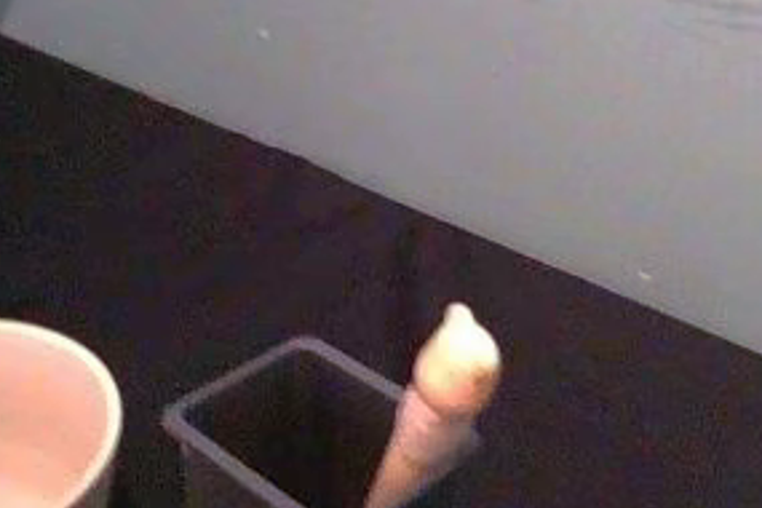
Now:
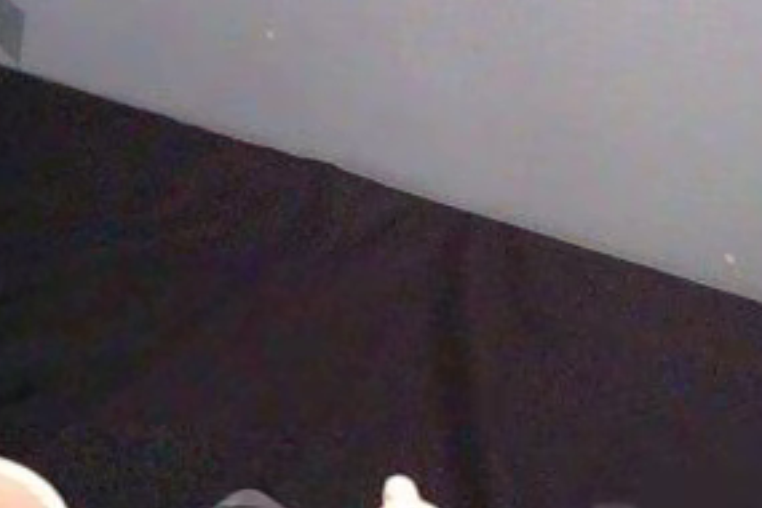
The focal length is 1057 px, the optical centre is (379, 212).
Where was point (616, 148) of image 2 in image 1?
[562, 171]
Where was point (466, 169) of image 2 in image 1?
[425, 175]
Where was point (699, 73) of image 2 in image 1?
[642, 115]
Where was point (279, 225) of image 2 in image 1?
[252, 201]
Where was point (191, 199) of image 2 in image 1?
[169, 168]
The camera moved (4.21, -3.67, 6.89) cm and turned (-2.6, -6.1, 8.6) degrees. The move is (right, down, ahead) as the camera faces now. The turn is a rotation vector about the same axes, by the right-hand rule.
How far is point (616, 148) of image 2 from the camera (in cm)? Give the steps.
Match in image 1: (562, 171)
Lens distortion: small
Without the rotation = (562, 171) rotated by (2.6, 6.1, -8.6) degrees = (669, 85)
Parallax in y = 85 − 148 = -63 px
Pixels from centre = 85 − 212 = -127 px
Depth = (focal length × move down − pixels from centre × move ahead) / parallax = (1057 × (-3.67) − (-127) × 6.89) / (-63) = (-3879.19 − (-875.03)) / (-63) = -3004.16 / (-63) = 47.7 cm
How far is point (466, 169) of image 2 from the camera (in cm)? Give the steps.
Match in image 1: (425, 175)
Lens distortion: small
Without the rotation = (425, 175) rotated by (2.6, 6.1, -8.6) degrees = (529, 111)
Parallax in x = 529 − 466 = 63 px
Pixels from centre = 529 − 379 = 150 px
Depth = (focal length × move right − pixels from centre × move ahead) / parallax = (1057 × 4.21 − 150 × 6.89) / 63 = (4449.97 − 1033.5) / 63 = 3416.47 / 63 = 54.2 cm
